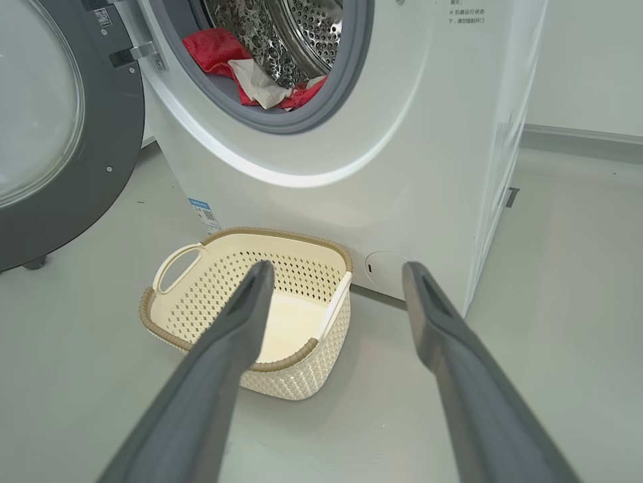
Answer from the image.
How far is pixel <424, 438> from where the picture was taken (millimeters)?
368 millimeters
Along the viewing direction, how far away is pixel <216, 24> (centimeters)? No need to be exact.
52 centimeters
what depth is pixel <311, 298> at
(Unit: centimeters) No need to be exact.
55 centimeters
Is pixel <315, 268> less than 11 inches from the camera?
no
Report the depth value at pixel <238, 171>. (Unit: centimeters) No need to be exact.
52 centimeters
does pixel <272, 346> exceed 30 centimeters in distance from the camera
yes
